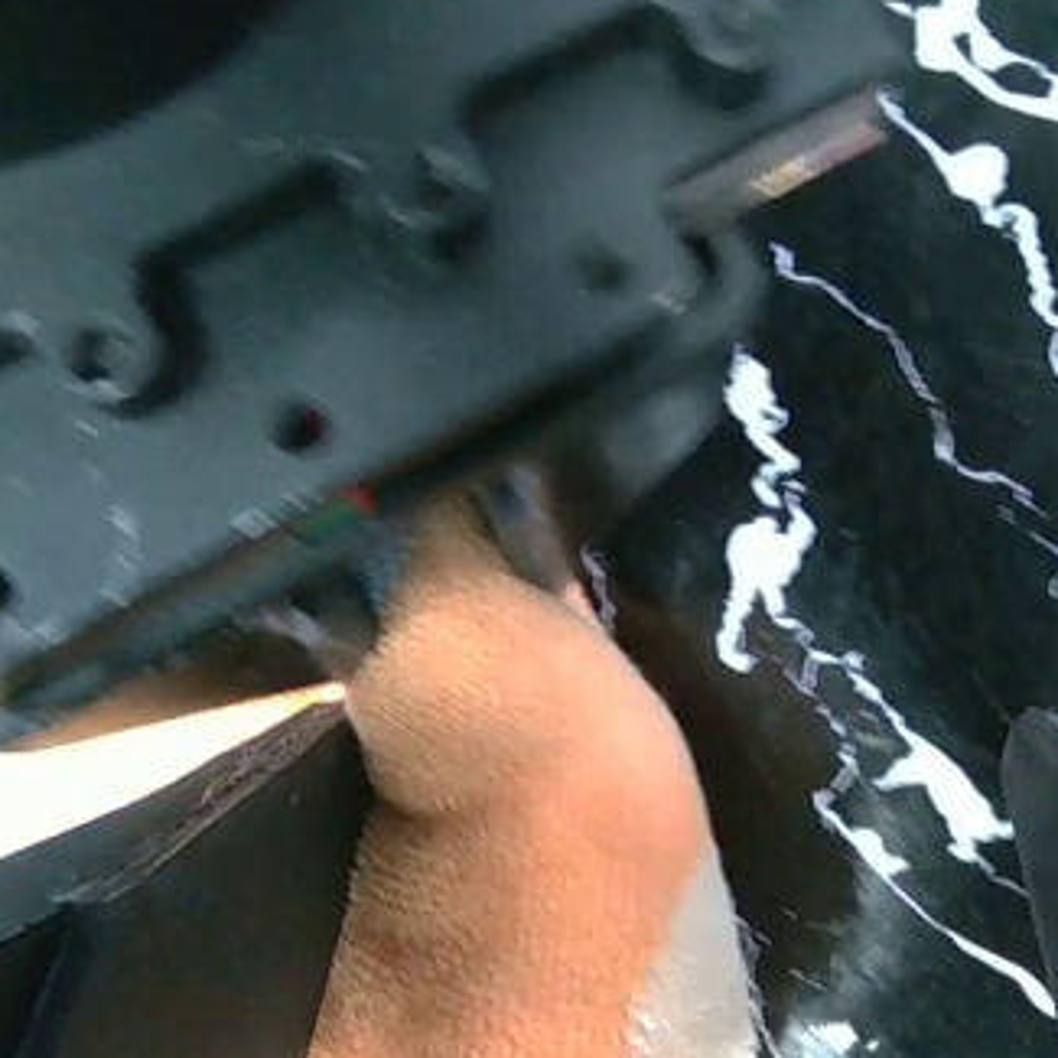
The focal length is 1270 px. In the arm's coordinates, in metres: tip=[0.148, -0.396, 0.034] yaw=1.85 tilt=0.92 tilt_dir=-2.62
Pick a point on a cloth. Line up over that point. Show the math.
Cloth: pixel (535, 1040)
Spot straight below the gripper: (685, 752)
Gap right in the picture: about -0.007 m
Gap up in the picture: about -0.027 m
Picture right, in the arm's axes = (cos(yaw), sin(yaw)) = (cos(1.85), sin(1.85)) = (-0.276, 0.961)
Picture up, in the arm's axes = (-sin(yaw), cos(yaw)) = (-0.961, -0.276)
Move = gap right * picture right + gap up * picture up = -0.007 * (-0.276, 0.961) + (-0.027) * (-0.961, -0.276) = (0.028, 0.001) m
Goal = tip + move = (0.148, -0.396) + (0.028, 0.001) = (0.176, -0.395) m
Length of the move = sqrt(0.028^2 + 0.001^2) = 0.028 m
Already lined up (within 0.02 m)? 0.028 >= 0.02, so no
